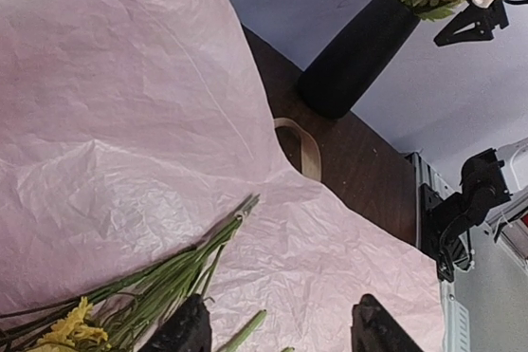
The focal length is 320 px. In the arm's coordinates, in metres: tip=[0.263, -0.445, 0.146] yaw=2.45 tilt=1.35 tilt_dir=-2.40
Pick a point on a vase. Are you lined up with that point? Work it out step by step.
Vase: pixel (340, 74)
Spot straight below the gripper: below the picture
Offset right in the picture ≈ 0.134 m
Offset up in the picture ≈ 0.387 m
Picture right, in the arm's axes = (cos(yaw), sin(yaw)) = (cos(2.45), sin(2.45)) = (-0.770, 0.638)
Picture up, in the arm's axes = (-sin(yaw), cos(yaw)) = (-0.638, -0.770)
Move = offset right × picture right + offset up × picture up = 0.134 × (-0.770, 0.638) + 0.387 × (-0.638, -0.770) = (-0.350, -0.212) m
Goal = tip + move = (0.263, -0.445) + (-0.350, -0.212) = (-0.087, -0.657) m
Distance to move = √((-0.350)² + (-0.212)²) = 0.409 m
Lined up (within 0.02 m)? 0.409 ≥ 0.02, so no
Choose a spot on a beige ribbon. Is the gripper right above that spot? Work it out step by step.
Beige ribbon: pixel (309, 149)
Spot straight below the gripper: below the picture
Offset right in the picture ≈ 0.114 m
Offset up in the picture ≈ 0.273 m
Picture right, in the arm's axes = (cos(yaw), sin(yaw)) = (cos(2.45), sin(2.45)) = (-0.770, 0.638)
Picture up, in the arm's axes = (-sin(yaw), cos(yaw)) = (-0.638, -0.770)
Move = offset right × picture right + offset up × picture up = 0.114 × (-0.770, 0.638) + 0.273 × (-0.638, -0.770) = (-0.262, -0.137) m
Goal = tip + move = (0.263, -0.445) + (-0.262, -0.137) = (0.001, -0.582) m
Distance to move = √((-0.262)² + (-0.137)²) = 0.296 m
Lined up (within 0.02 m)? 0.296 ≥ 0.02, so no
